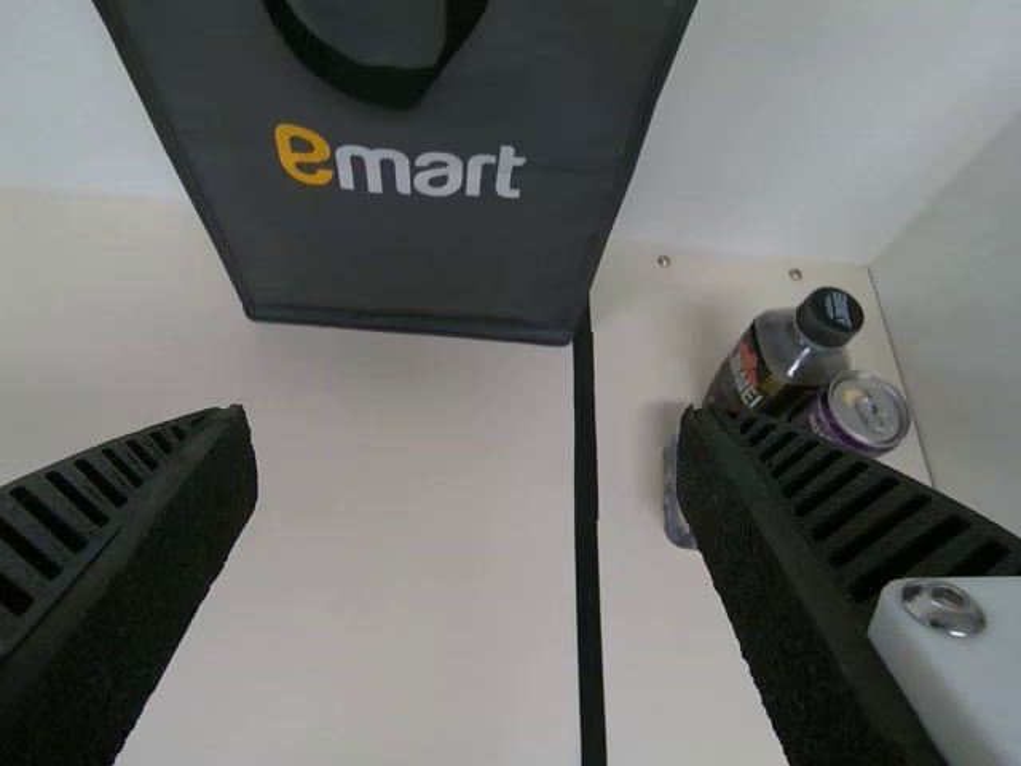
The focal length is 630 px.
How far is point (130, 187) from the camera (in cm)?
58.9
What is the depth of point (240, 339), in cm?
53.9
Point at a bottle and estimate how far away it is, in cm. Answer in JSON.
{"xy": [792, 351], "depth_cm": 43.4}
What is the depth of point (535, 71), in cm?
32.0
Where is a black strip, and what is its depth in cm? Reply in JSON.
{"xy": [586, 479], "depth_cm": 51.2}
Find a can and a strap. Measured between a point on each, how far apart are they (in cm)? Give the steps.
Can: pixel (859, 410), depth ≈ 39.4 cm
Strap: pixel (385, 86), depth ≈ 32.6 cm
Difference in the image plane ≈ 33.4 cm
Depth difference = 39.4 − 32.6 = 6.8 cm
Distance = √(difference in the image plane² + depth difference²) = √(33.4² + 6.8²) = 34.1 cm
